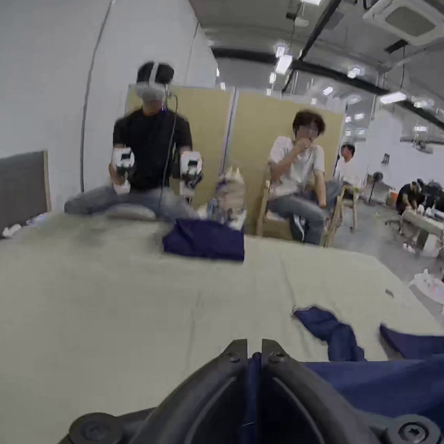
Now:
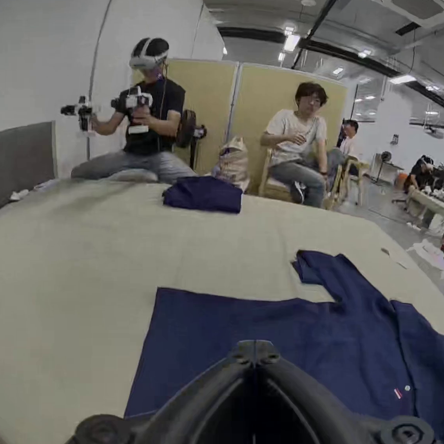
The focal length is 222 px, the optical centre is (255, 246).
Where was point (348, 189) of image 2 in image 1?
[343, 214]
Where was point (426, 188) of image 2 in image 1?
[419, 207]
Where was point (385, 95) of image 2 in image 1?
[375, 114]
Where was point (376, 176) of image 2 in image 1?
[368, 197]
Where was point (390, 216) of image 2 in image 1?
[384, 239]
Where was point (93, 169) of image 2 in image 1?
[86, 203]
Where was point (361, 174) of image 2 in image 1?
[356, 198]
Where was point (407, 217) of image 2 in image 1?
[401, 238]
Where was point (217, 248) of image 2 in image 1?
[226, 308]
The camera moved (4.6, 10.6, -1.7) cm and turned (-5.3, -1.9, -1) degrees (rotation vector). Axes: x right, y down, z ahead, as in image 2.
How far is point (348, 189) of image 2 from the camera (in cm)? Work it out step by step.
Same point in image 1: (343, 214)
Lens distortion: too large to triangulate
Depth by eye ≈ 341.8 cm
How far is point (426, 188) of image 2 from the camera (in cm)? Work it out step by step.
Same point in image 1: (419, 207)
Lens distortion: too large to triangulate
Depth by eye ≈ 346.6 cm
